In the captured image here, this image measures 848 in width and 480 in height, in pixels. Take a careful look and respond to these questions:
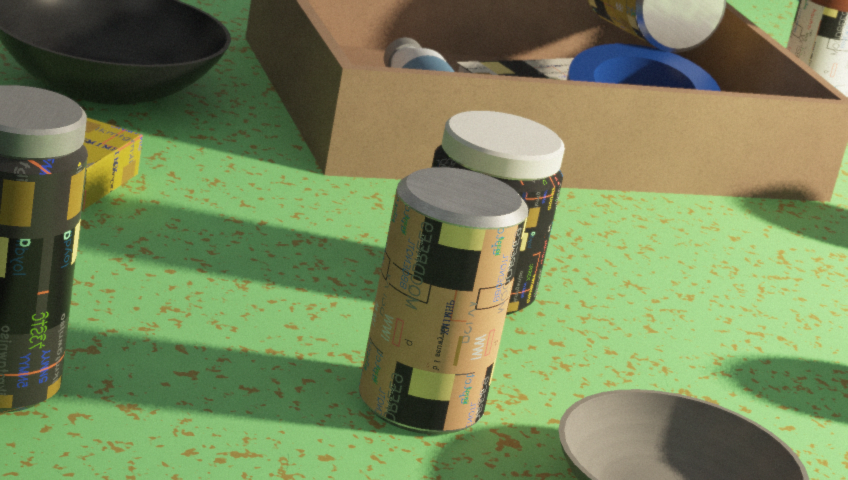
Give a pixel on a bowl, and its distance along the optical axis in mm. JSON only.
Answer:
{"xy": [113, 42], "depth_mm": 1357}

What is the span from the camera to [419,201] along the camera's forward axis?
35.72 inches

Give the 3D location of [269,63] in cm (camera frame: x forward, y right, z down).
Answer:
(138.1, -11.3, -12.9)

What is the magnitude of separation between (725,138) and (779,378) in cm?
27.4

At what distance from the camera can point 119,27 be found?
4.470 feet

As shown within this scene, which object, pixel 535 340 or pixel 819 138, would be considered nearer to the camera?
pixel 535 340

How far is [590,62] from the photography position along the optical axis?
1386mm

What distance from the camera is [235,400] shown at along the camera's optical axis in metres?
0.946

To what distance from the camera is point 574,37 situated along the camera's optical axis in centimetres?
152.7

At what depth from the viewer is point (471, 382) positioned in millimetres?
941

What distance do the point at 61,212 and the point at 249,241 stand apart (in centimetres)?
26.9

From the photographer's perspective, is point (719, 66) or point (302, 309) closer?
point (302, 309)

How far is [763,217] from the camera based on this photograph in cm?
130.7

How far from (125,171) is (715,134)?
0.414 meters

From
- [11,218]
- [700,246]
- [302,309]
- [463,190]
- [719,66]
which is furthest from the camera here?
[719,66]

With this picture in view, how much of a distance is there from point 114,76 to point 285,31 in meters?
0.159

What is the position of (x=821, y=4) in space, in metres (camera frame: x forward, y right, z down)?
(1.440, 0.304, -0.180)

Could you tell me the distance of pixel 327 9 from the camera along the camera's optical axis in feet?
4.774
